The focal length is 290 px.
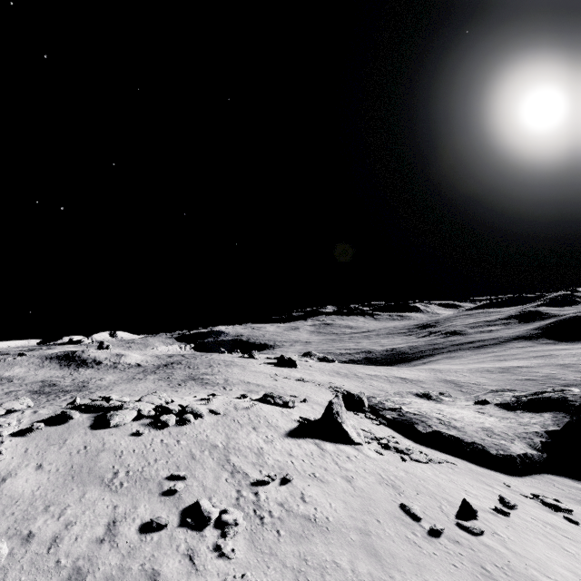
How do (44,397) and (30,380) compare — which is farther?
(30,380)

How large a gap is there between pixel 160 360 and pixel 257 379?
144 feet

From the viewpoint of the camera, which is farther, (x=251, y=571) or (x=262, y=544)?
(x=262, y=544)

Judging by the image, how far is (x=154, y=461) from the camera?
1380 cm

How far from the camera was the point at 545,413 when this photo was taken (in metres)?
32.2

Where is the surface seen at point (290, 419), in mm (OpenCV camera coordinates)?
(-35, 10075, 22625)

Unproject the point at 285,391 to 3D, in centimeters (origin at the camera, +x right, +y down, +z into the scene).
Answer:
(-64, 1306, 3747)

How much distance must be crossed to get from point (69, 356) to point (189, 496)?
82.9 meters

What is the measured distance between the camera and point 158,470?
13.2 meters

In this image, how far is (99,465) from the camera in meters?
12.8

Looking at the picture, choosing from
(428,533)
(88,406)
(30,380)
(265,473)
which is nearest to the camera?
(428,533)

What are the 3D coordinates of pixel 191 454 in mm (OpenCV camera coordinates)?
(-5133, 8461, 15000)

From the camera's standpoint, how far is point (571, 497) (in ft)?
63.2

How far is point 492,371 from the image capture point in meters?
70.2

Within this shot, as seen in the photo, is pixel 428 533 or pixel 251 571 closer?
pixel 251 571

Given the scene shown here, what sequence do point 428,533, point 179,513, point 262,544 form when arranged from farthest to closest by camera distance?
point 428,533, point 179,513, point 262,544

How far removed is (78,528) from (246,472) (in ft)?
22.6

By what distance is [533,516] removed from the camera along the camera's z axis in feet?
51.2

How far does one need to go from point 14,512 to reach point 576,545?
23.2 metres

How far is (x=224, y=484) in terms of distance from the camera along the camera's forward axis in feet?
43.2

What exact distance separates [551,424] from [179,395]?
38.1 metres

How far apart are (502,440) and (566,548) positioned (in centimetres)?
1511

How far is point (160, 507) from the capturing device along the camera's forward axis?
11242mm
